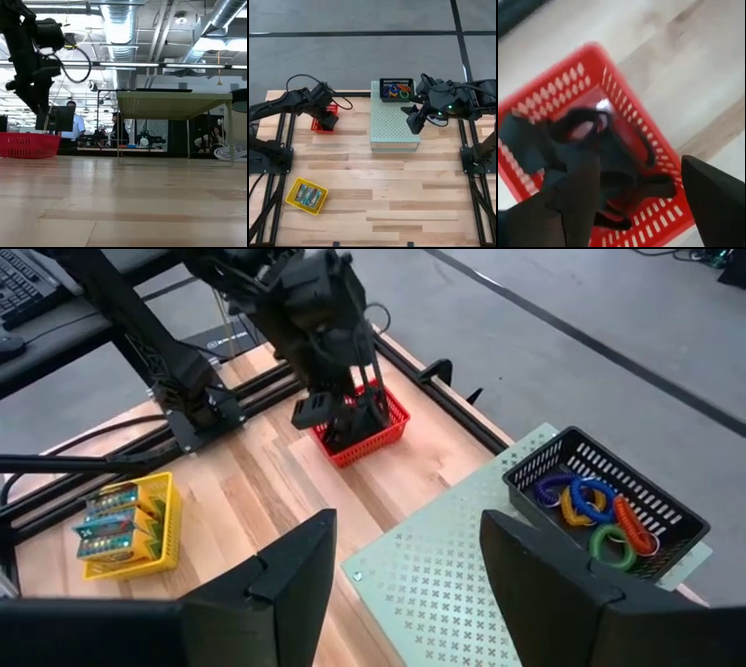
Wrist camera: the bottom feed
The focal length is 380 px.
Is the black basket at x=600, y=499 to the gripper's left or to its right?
right
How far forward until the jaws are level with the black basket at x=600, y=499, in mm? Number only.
271
